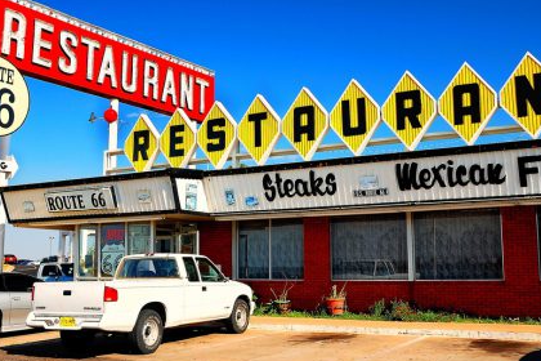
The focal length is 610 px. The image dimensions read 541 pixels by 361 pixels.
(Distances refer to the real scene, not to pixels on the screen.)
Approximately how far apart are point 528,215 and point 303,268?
6.53 m

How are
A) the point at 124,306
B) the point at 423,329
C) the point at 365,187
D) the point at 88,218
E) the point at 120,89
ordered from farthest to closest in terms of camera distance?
the point at 120,89 > the point at 88,218 > the point at 365,187 > the point at 423,329 > the point at 124,306

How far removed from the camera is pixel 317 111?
1821 cm

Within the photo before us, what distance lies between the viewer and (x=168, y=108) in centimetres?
2718

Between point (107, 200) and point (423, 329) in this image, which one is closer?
point (423, 329)

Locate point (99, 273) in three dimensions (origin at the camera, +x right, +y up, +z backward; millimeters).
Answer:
(-5748, -3149, -20870)

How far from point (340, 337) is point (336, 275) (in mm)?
4186

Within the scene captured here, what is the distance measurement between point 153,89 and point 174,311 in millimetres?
16277

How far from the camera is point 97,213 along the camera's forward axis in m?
20.0

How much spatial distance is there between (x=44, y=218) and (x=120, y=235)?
2973mm

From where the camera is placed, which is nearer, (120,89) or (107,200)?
(107,200)

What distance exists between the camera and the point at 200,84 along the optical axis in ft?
96.6

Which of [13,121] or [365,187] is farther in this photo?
[13,121]

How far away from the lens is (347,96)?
17894 millimetres

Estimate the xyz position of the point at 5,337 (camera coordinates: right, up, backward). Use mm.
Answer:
(-6223, -3682, -14621)

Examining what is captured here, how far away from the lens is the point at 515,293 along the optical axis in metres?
15.1

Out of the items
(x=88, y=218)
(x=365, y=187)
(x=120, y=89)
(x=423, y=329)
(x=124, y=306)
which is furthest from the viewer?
(x=120, y=89)

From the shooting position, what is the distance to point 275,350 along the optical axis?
1169cm

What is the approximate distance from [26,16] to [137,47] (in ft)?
17.5

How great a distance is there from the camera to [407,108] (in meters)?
16.9

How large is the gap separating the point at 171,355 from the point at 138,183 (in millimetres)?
8212

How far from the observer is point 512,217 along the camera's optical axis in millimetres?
15413

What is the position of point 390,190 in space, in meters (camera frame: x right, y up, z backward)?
(3.18, -0.26, -16.17)
